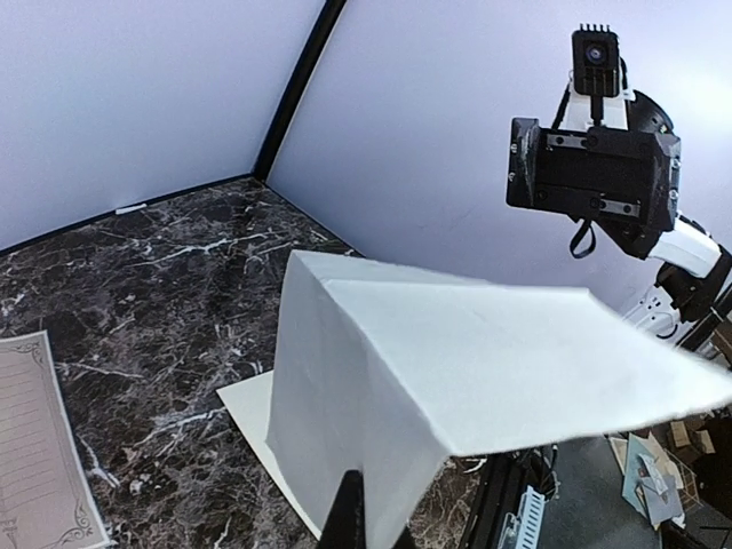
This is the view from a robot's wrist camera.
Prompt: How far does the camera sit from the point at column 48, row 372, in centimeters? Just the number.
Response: 32.7

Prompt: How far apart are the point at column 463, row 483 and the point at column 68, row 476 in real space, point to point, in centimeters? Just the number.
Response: 47.4

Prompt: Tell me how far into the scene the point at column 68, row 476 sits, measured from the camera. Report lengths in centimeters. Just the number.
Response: 25.7

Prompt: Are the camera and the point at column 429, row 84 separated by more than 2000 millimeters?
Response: No

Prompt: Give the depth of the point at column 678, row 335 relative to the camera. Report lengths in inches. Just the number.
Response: 24.5

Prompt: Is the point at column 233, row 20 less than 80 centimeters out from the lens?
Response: Yes

